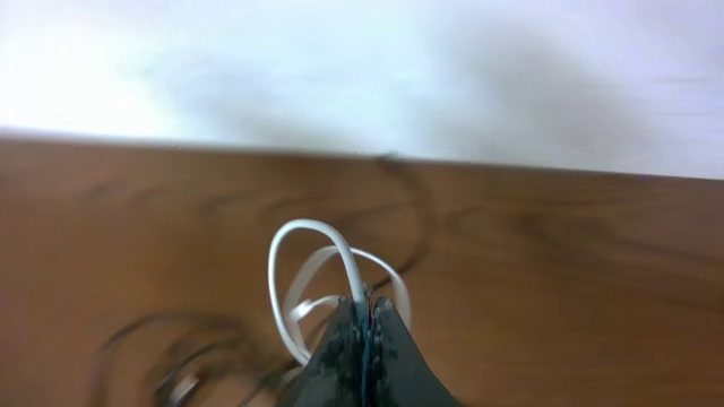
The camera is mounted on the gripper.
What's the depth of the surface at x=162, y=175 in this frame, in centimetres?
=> 56.1 cm
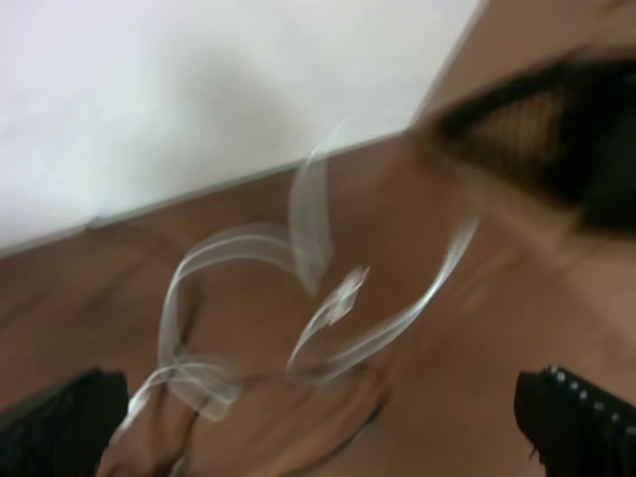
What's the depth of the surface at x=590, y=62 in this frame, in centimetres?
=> 16.4 cm
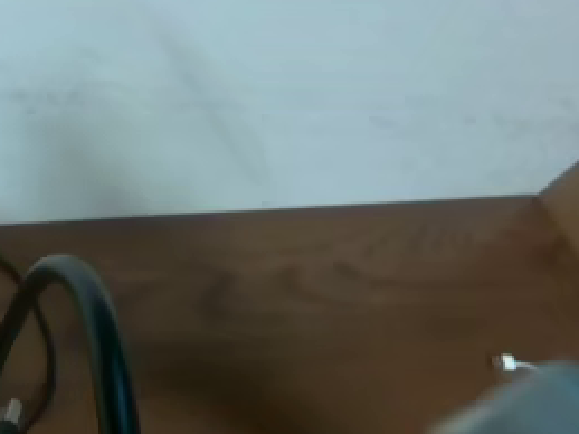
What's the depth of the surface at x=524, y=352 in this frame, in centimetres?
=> 81.0 cm
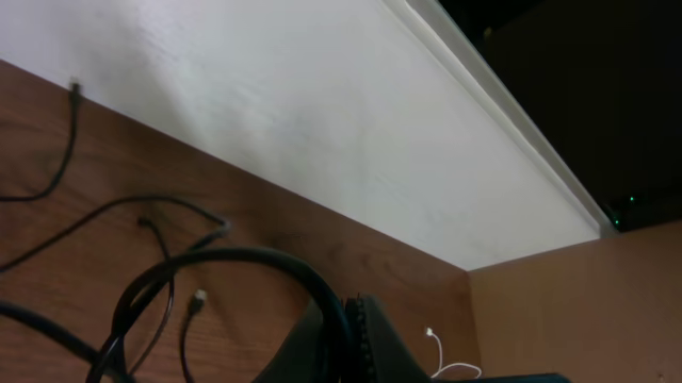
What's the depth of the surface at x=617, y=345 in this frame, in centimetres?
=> 73.7 cm
